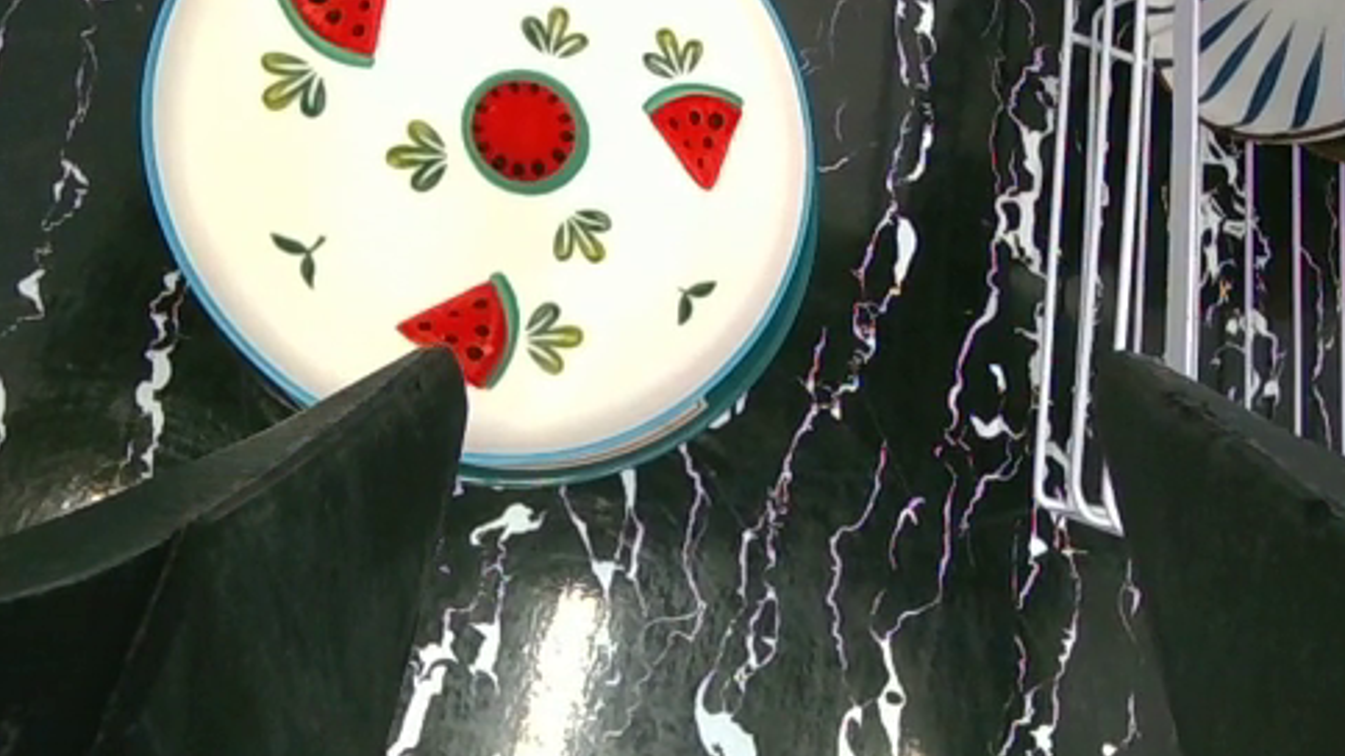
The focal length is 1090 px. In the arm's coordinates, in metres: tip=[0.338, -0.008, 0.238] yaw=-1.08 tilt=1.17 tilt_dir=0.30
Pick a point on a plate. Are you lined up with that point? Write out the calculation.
Plate: at (473, 93)
Spot straight below the gripper: (525, 462)
Offset right in the picture ≈ -0.025 m
Offset up in the picture ≈ 0.115 m
Picture right, in the arm's axes = (cos(yaw), sin(yaw)) = (cos(-1.08), sin(-1.08)) = (0.471, -0.882)
Picture up, in the arm's axes = (-sin(yaw), cos(yaw)) = (0.882, 0.471)
Move = offset right × picture right + offset up × picture up = -0.025 × (0.471, -0.882) + 0.115 × (0.882, 0.471) = (0.090, 0.076) m
Target = tip + move = (0.338, -0.008) + (0.090, 0.076) = (0.428, 0.068) m
Length of the move = √(0.090² + 0.076²) = 0.118 m
Lined up (within 0.02 m)? 0.118 ≥ 0.02, so no
